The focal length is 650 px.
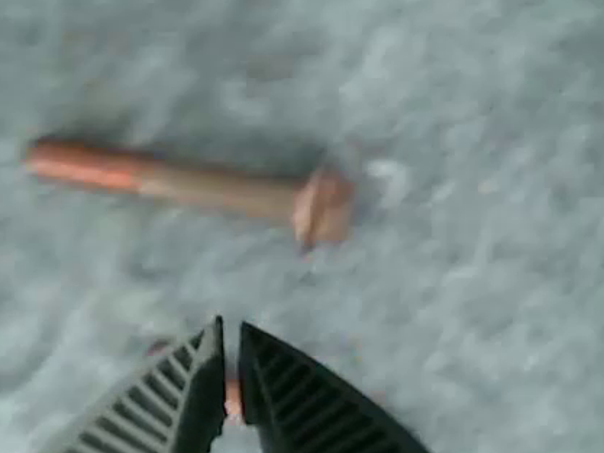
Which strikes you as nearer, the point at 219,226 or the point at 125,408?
the point at 125,408

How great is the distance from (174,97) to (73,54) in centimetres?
2.5

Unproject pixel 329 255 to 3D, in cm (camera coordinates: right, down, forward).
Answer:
(0.7, 0.7, 16.0)

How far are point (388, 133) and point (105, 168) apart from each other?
0.221 ft

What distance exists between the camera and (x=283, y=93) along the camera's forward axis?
0.15m

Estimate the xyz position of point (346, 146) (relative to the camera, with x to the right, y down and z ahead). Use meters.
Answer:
(0.010, -0.019, 0.154)

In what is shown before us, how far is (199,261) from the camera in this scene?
0.16 m

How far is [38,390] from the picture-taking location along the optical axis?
0.17 metres

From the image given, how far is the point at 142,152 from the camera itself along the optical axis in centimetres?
15.7

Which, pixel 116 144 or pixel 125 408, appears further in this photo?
pixel 116 144

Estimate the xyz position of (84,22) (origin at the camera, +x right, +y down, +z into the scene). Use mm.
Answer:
(-50, -47, 153)

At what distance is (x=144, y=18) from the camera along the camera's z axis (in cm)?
15.2

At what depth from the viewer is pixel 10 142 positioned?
15.9 cm

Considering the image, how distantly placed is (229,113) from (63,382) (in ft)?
0.28

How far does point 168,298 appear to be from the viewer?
6.50 inches

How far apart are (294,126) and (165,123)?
0.03 meters

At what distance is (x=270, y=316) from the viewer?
0.539ft

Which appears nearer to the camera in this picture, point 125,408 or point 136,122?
point 125,408

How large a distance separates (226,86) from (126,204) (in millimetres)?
38

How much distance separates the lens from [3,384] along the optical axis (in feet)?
0.57
